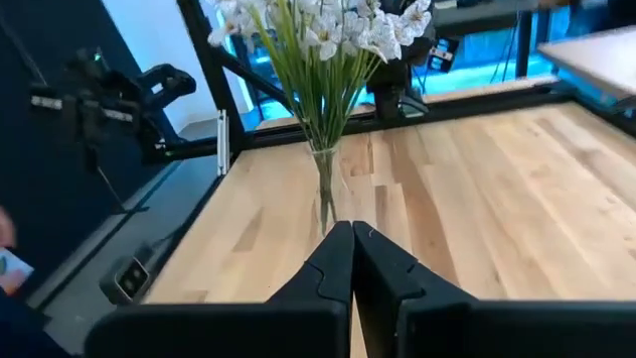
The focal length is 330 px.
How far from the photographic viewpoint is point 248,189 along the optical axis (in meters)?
0.63

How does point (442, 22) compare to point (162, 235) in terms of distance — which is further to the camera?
point (442, 22)

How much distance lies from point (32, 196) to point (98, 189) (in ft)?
1.39

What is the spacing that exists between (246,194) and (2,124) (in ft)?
6.51

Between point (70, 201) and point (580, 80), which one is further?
point (70, 201)

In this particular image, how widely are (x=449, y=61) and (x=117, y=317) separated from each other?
59.1cm

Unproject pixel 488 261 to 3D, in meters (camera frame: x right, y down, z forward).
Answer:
(0.196, 0.095, 0.369)

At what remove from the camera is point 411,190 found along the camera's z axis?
52.0 centimetres

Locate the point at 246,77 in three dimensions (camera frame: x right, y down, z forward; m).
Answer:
(-0.154, -0.218, 0.703)

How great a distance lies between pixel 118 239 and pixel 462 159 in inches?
88.32

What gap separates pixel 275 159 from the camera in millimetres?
717

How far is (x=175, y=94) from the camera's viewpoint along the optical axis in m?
0.94

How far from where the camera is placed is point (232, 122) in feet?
2.50

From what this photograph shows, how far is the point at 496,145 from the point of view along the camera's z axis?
22.66 inches

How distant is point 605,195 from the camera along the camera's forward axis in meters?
0.42

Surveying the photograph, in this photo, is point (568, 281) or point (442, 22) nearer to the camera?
point (568, 281)

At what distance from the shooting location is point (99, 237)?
217.5 centimetres
